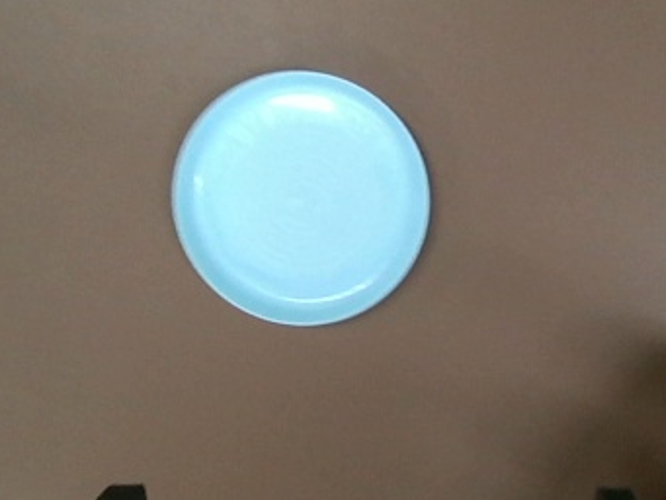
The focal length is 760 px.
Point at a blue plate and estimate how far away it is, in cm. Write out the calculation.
Position in the image: (301, 200)
Edges: (170, 198), (430, 198)
Size in pixels = 430 − 170 = 260 px
True size ≈ 19.0 cm
Depth = focal length × true size / size in pixels = 760 × 19.0 / 260 = 55.5 cm
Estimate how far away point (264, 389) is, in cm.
58.9
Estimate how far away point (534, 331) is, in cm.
58.7
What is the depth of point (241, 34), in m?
0.55
